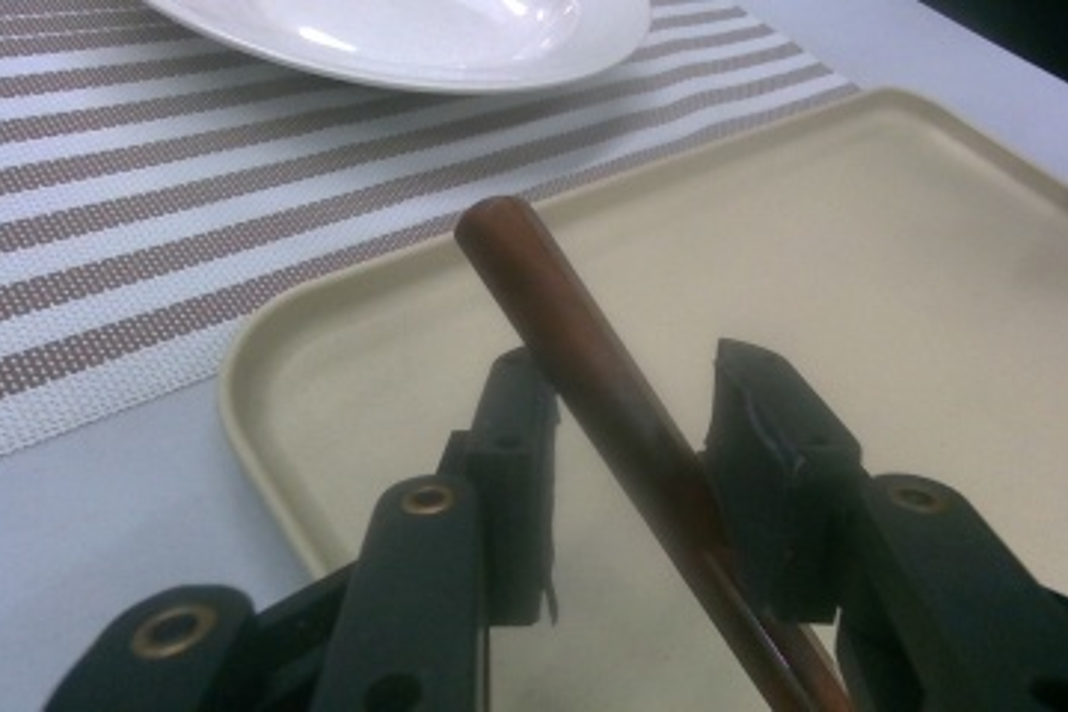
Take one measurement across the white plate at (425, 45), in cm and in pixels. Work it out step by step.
Physical size ~ 14.3 cm
Edge pixels: (232, 45), (636, 45)
Size in pixels = 636 - 232 = 404 px
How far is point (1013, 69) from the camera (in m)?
0.459
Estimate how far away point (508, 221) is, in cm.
8.7
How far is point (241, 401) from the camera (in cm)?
14.5
